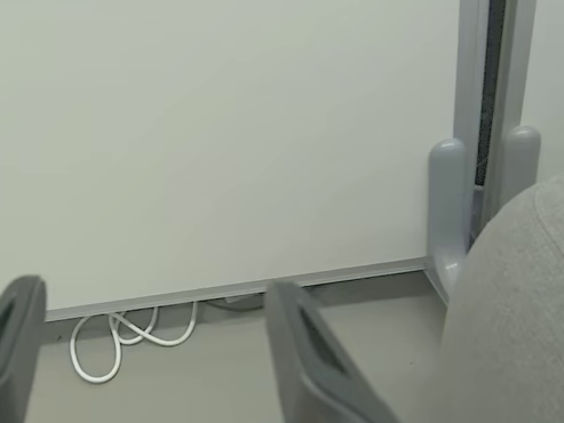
depth reading for the point at (x=429, y=53) - 64.8 centimetres
nearer item, the point at (x=515, y=2) vs the point at (x=116, y=304) - the point at (x=515, y=2)
camera depth of the point at (x=101, y=9) - 57.3 centimetres
